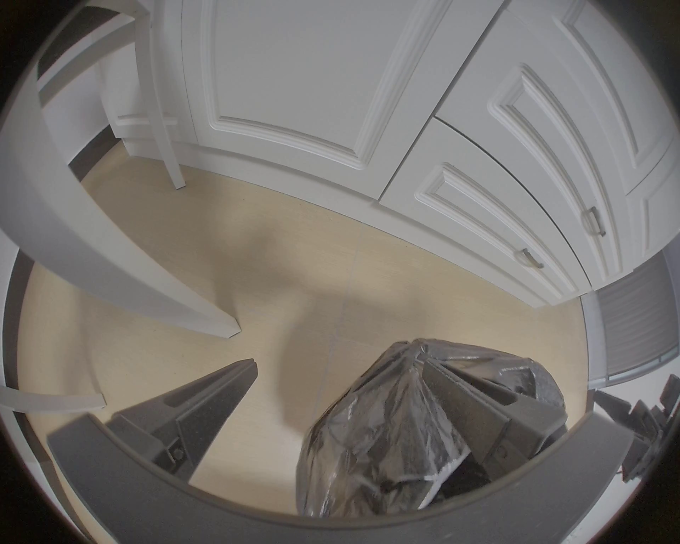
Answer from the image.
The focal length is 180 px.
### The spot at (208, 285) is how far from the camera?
27.8 centimetres

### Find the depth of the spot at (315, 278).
33.8 centimetres

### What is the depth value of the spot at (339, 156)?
27.4 centimetres

